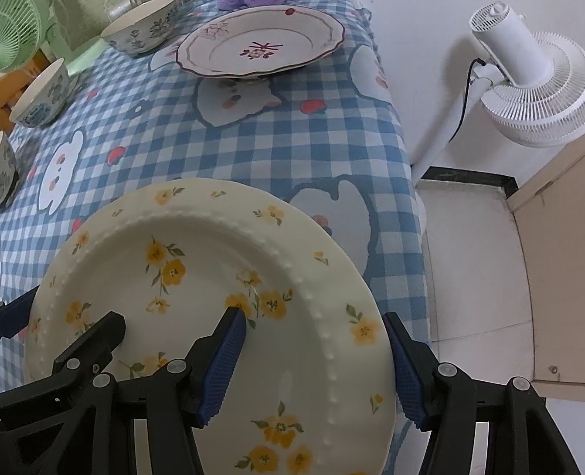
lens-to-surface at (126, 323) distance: 13 cm
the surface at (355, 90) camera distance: 22 cm
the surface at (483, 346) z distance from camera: 76 cm
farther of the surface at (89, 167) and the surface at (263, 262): the surface at (89, 167)
